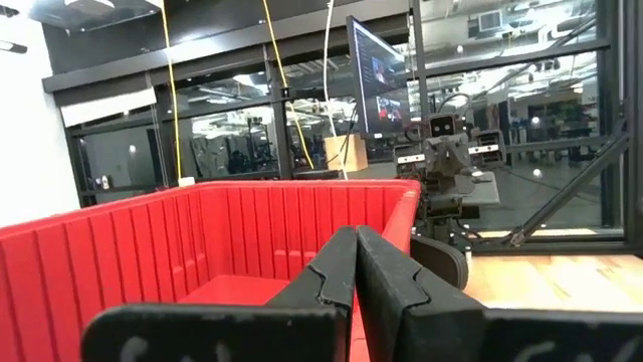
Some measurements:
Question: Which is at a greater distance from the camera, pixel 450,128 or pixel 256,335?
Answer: It would be pixel 450,128.

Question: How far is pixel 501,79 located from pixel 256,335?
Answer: 3.73 m or so.

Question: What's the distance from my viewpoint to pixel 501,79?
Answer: 3.16 m from the camera.

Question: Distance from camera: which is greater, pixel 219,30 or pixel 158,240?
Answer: I'd go with pixel 219,30.

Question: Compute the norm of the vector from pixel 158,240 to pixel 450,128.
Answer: I'd say 0.57 m.

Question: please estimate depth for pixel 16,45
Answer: About 3.34 m from the camera.

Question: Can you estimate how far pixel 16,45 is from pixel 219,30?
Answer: I get 2.11 m.

